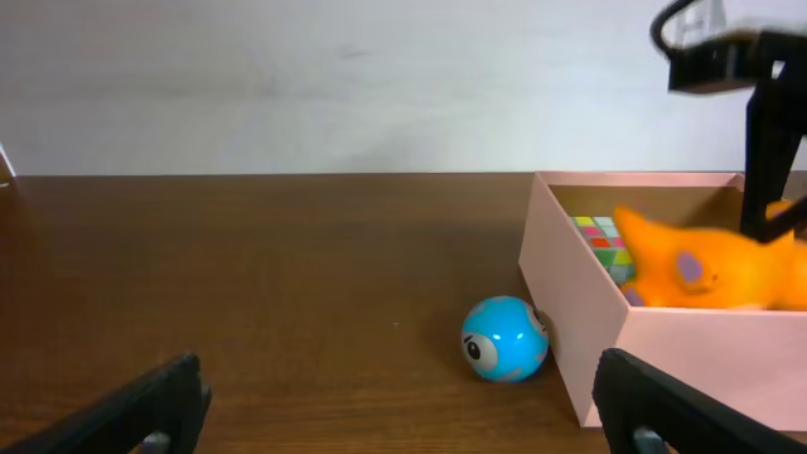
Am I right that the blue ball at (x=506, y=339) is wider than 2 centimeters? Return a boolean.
true
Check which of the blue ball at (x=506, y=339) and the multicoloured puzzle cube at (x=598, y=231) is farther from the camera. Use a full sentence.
Between the multicoloured puzzle cube at (x=598, y=231) and the blue ball at (x=506, y=339), the one that lies farther from the camera is the multicoloured puzzle cube.
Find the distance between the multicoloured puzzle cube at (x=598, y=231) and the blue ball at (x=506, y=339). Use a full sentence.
From the multicoloured puzzle cube at (x=598, y=231) to the blue ball at (x=506, y=339) it is 16.5 centimeters.
